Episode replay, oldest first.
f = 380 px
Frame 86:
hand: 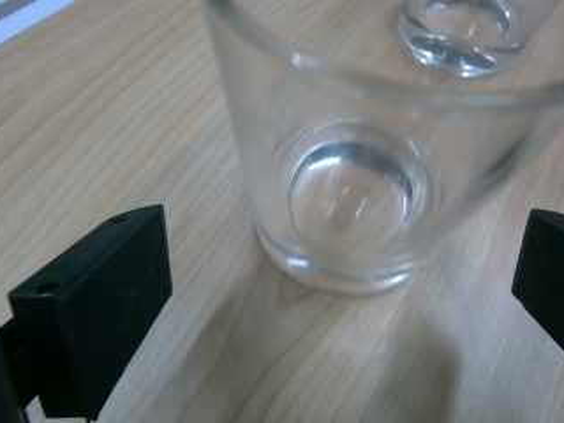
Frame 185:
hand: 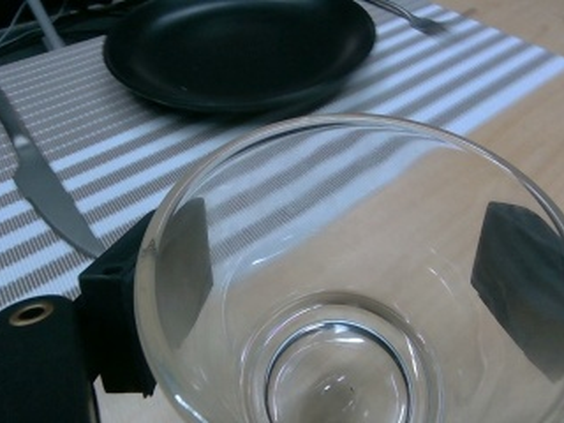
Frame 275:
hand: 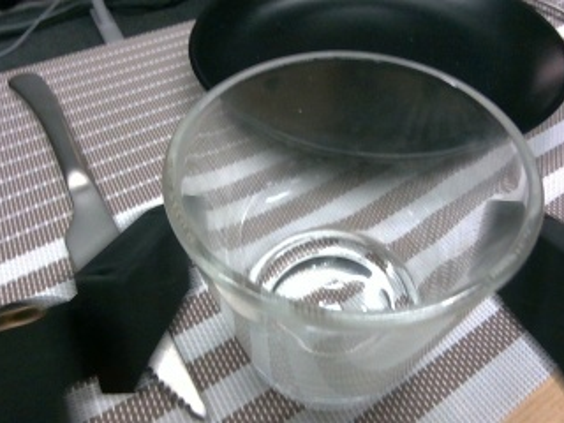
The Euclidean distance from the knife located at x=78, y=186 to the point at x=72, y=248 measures 3.1cm.
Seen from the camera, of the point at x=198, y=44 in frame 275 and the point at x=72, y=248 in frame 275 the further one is the point at x=198, y=44 in frame 275.
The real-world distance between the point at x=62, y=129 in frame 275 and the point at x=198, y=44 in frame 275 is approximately 8.5cm.
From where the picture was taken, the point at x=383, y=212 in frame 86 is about 12.9cm away.
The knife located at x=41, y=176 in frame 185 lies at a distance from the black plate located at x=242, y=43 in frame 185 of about 19.0cm.
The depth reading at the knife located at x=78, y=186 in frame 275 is 18.0cm.
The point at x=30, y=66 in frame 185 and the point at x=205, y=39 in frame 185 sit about 14.6cm from each other.
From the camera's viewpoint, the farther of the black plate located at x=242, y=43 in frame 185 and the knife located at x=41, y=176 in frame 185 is the black plate.
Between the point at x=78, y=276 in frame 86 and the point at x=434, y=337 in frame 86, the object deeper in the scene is the point at x=434, y=337 in frame 86.
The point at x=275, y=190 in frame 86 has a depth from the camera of 13.9cm.
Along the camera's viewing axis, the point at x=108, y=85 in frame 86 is 16.5cm out.
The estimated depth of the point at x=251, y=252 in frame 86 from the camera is 12.7cm.
